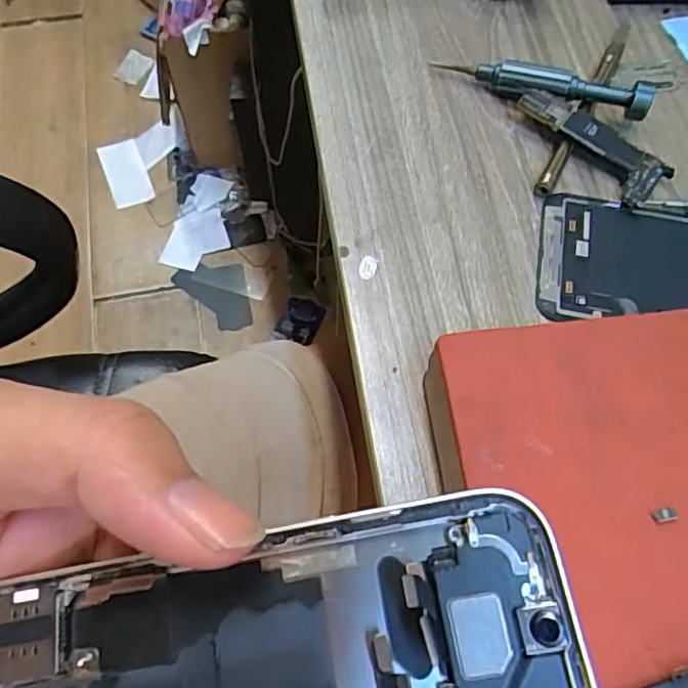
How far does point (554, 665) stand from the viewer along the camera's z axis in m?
0.105

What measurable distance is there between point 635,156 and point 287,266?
2.837 ft

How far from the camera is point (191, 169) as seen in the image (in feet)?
3.885

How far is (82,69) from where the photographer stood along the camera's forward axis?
4.107ft

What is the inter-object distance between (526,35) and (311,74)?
118 mm

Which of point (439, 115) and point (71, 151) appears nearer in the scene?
point (439, 115)

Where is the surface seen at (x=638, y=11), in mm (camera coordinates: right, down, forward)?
(163, -184, 327)

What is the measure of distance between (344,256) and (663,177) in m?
0.155

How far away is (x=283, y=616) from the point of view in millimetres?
119

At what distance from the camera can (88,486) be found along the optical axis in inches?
4.27

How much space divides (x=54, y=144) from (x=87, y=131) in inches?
3.04

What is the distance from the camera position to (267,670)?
0.116 metres

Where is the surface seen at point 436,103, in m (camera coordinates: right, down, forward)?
(0.047, -0.122, 0.300)

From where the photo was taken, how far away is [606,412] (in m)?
0.194

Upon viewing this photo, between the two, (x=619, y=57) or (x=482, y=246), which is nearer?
(x=482, y=246)

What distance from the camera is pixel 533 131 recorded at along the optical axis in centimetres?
29.2

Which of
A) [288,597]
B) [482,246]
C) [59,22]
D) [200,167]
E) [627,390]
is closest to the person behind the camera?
[288,597]

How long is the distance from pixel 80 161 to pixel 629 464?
4.209 feet

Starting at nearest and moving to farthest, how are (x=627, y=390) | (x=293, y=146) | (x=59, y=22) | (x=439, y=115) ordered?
(x=627, y=390) → (x=439, y=115) → (x=293, y=146) → (x=59, y=22)

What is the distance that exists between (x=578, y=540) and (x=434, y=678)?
0.088 m

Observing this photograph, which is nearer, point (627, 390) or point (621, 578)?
point (621, 578)

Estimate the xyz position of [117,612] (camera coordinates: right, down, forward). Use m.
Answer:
(-0.048, 0.057, 0.126)

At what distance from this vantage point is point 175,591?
0.126 meters
